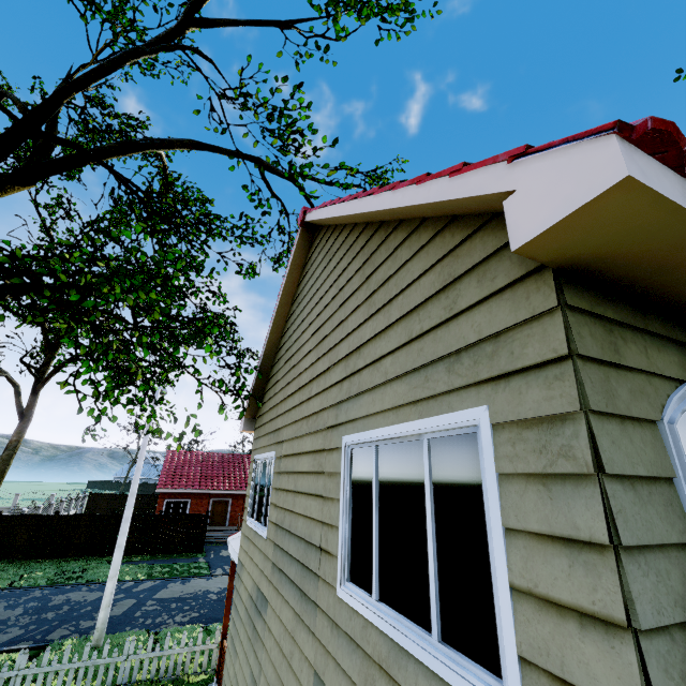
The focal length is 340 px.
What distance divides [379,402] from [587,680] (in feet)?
6.56

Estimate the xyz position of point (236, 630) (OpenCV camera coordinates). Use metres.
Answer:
(-2.02, 5.45, 6.50)

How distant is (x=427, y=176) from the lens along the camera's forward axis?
243cm

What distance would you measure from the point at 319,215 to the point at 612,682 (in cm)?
517

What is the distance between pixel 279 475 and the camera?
5.70 meters

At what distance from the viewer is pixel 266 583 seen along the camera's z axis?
17.2 ft

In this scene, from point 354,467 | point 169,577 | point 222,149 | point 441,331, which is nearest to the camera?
point 441,331

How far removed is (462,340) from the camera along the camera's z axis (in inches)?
86.7

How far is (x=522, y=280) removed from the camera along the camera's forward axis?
187 cm

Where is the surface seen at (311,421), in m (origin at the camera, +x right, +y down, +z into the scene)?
(-0.43, 1.07, 4.67)

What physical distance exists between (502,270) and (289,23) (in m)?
8.76

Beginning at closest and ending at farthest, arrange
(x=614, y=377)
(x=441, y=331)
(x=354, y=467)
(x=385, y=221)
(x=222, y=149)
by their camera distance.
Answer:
(x=614, y=377) < (x=441, y=331) < (x=354, y=467) < (x=385, y=221) < (x=222, y=149)

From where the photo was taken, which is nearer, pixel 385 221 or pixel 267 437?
pixel 385 221

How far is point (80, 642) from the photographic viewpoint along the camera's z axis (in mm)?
11133

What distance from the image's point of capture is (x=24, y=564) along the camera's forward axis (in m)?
18.9

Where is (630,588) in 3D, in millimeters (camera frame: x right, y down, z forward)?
(1020, 872, 1216)

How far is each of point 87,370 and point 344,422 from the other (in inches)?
216

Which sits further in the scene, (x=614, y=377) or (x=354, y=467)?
(x=354, y=467)

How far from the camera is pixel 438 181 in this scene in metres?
2.29

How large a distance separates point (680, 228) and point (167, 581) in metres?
23.3

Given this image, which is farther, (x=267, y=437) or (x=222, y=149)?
(x=222, y=149)

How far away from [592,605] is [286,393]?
17.1ft

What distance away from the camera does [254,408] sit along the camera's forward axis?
855 centimetres
